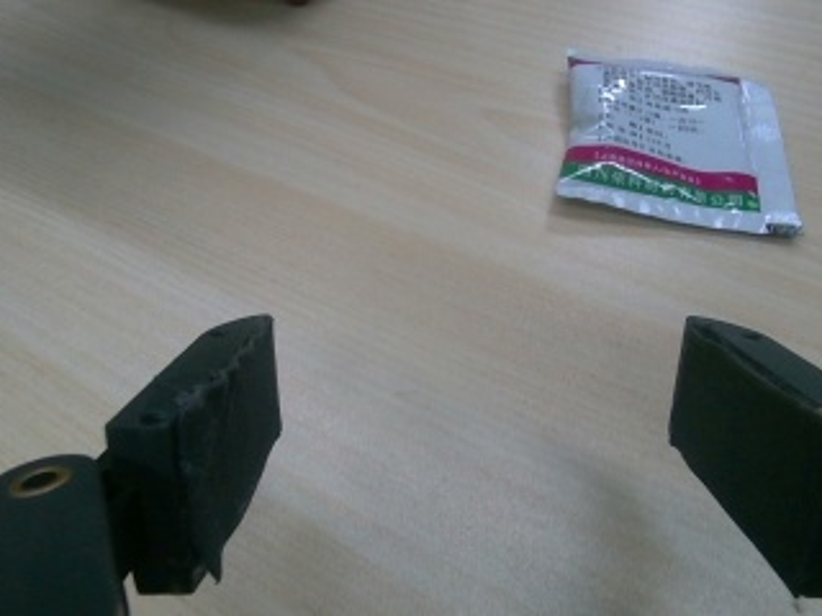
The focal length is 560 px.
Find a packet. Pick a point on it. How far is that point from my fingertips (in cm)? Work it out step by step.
Where the fingertips would meet: at (467, 340), depth ≈ 11.2 cm
Packet: at (674, 157), depth ≈ 17.3 cm
Forward = object depth - fingertip depth = 17.3 - 11.2 = 6.1 cm
Right of the fingertips ≈ 6.9 cm
Down from the fingertips ≈ -5.3 cm
Distance = √(forward² + right² + down²) = √(6.1² + 6.9² + (-5.3)²) = 10.6 cm
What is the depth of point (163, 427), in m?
0.062
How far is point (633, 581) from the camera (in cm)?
10.8
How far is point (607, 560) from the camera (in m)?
0.110
